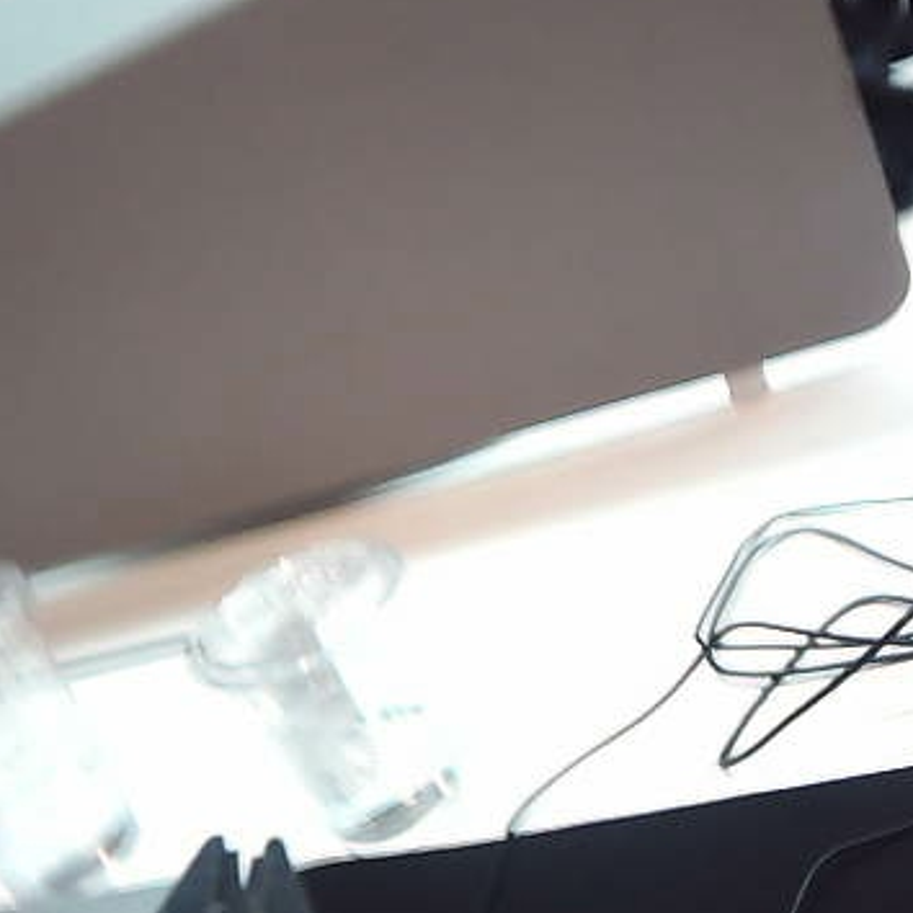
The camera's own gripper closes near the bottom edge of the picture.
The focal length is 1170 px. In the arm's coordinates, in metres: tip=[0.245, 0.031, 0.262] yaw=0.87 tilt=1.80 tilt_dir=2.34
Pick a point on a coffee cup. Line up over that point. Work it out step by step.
Coffee cup: pixel (333, 695)
Spot straight below the gripper: below the image
Offset right in the image ≈ -0.075 m
Offset up in the image ≈ 0.316 m
Image right, in the arm's axes = (cos(yaw), sin(yaw)) = (cos(0.87), sin(0.87)) = (0.645, 0.764)
Image up, in the arm's axes = (-sin(yaw), cos(yaw)) = (-0.764, 0.645)
Move = offset right × image right + offset up × image up = -0.075 × (0.645, 0.764) + 0.316 × (-0.764, 0.645) = (-0.290, 0.147) m
New position = tip + move = (0.245, 0.031) + (-0.290, 0.147) = (-0.045, 0.178) m
Length of the move = √((-0.290)² + 0.147²) = 0.325 m
Lined up already (within 0.02 m)? 0.325 ≥ 0.02, so no
